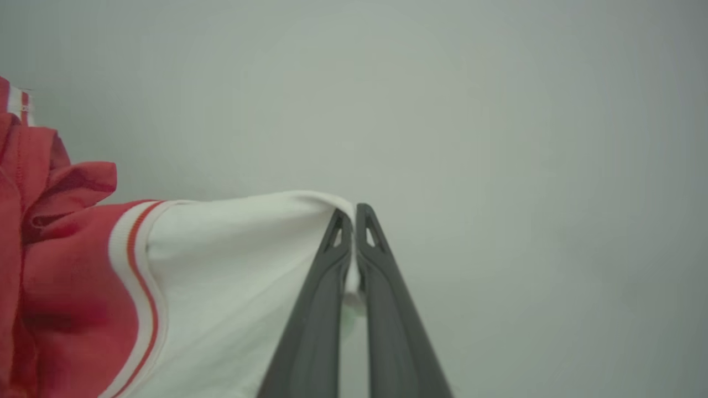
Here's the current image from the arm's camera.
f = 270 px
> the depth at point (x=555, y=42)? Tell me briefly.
29.7cm from the camera.
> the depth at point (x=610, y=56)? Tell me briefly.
29.0cm from the camera.
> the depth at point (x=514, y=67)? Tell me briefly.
30.8cm from the camera.
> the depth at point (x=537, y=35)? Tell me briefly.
29.9cm from the camera.
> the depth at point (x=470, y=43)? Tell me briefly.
31.1cm from the camera.
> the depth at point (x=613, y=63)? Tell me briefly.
29.1cm from the camera.
